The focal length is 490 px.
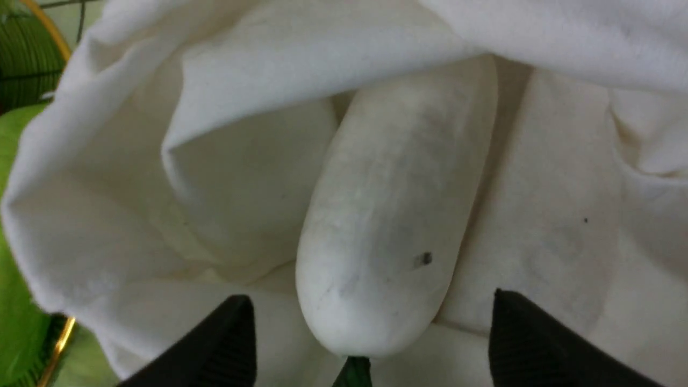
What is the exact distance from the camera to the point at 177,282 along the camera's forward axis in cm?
15.4

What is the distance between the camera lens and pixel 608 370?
0.079m

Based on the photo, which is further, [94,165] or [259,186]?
[259,186]

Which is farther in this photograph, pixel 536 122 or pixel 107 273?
pixel 536 122

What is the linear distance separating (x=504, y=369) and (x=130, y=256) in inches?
4.28

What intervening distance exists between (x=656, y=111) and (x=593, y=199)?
0.211 ft

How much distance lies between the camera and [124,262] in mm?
144

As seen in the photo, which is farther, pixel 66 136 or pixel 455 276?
pixel 455 276

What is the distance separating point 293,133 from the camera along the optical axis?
0.189 meters

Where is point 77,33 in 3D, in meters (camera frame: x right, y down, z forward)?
(-0.136, -0.083, 0.240)

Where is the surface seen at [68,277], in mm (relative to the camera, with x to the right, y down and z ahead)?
(-76, 20, 130)

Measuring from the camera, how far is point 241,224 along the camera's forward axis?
186 mm

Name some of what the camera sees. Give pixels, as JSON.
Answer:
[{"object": "radish", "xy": [398, 215]}]

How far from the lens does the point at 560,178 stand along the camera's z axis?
0.184 m

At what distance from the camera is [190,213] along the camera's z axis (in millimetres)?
170

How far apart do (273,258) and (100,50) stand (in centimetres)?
9.9

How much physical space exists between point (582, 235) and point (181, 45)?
150 mm

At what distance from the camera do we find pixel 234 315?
4.04 inches
